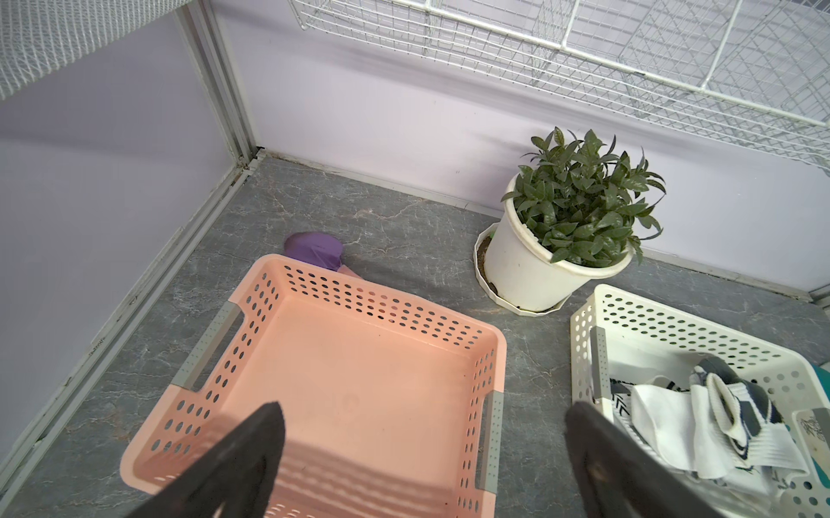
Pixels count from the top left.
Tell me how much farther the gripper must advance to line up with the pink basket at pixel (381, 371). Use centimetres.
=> 20.3 cm
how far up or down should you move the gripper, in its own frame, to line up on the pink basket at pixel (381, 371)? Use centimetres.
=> down: 20.0 cm
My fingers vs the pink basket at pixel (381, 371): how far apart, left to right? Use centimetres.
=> left: 4.6 cm
